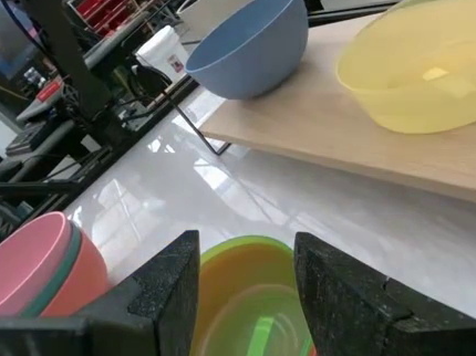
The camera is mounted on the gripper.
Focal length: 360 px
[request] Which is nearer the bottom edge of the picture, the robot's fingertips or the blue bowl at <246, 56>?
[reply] The robot's fingertips are closer to the bottom edge than the blue bowl at <246, 56>.
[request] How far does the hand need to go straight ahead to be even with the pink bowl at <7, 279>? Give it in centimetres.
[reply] That'd be 24.2 centimetres.
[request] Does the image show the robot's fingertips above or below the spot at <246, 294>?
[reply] In the image, the robot's fingertips are above the spot at <246, 294>.
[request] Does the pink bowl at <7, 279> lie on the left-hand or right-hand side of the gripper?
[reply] Left, that's it.
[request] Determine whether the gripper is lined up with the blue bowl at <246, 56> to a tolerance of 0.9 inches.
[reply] No.
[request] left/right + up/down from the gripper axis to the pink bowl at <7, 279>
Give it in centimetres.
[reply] The gripper should go 24.6 centimetres to the left and 18.5 centimetres down.
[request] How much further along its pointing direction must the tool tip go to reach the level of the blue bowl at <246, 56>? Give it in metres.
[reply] Roughly 0.270 metres.
